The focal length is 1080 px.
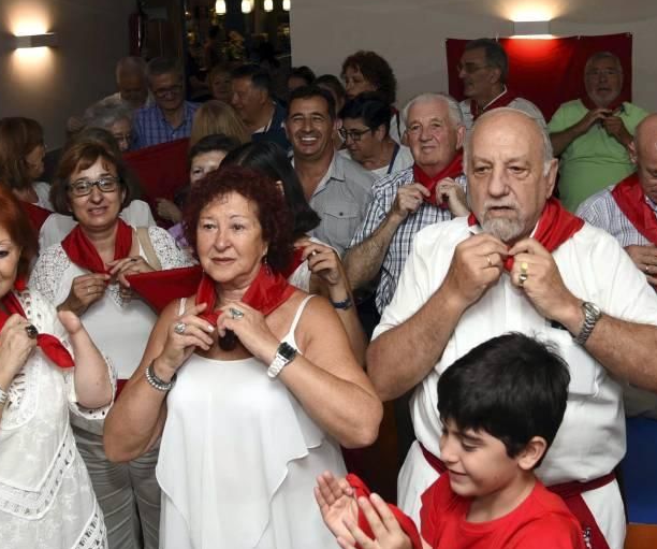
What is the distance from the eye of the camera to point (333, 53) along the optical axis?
969 centimetres

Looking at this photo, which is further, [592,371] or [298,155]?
[298,155]

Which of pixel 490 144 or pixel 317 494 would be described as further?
pixel 490 144

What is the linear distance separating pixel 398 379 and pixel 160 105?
4.50m

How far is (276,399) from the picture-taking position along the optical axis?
2.68 m

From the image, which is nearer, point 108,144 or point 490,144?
point 490,144

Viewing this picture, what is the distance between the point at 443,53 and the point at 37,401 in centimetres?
742

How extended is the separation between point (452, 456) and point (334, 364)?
0.62 metres

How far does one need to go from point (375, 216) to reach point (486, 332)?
1660mm

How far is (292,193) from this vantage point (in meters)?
3.46

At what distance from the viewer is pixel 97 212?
11.9 feet

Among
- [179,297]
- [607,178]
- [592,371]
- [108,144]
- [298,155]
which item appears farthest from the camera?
[607,178]

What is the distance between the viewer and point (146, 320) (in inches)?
141

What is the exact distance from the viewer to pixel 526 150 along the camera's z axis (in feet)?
8.82

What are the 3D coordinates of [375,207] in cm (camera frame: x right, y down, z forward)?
(19, -26, 430)

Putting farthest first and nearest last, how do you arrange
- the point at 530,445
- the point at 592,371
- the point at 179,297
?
1. the point at 179,297
2. the point at 592,371
3. the point at 530,445

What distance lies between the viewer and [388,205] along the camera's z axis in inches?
168

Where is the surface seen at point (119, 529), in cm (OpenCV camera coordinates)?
(-69, 85, 358)

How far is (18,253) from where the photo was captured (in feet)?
9.23

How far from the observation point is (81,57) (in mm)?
11936

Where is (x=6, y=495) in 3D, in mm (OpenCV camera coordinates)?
(-805, 554, 2684)

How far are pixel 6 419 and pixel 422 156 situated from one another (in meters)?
2.04

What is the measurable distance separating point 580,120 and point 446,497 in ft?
13.6
